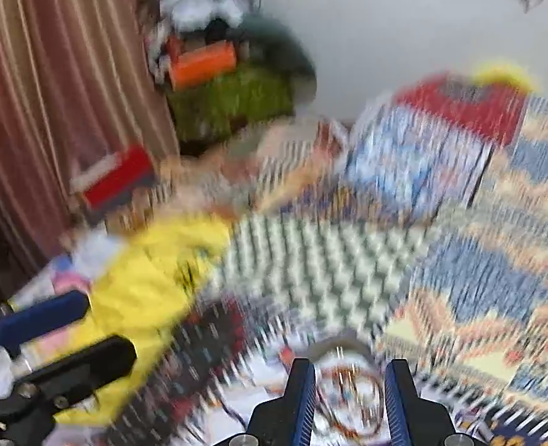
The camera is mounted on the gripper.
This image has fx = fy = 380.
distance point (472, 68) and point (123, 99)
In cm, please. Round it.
~155 centimetres
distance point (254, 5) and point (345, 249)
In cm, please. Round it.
~158 centimetres
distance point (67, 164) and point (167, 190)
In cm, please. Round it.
~96 centimetres
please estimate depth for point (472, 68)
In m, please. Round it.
~1.22 metres
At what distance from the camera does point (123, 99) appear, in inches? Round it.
~67 inches
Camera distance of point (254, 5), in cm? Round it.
~155 centimetres
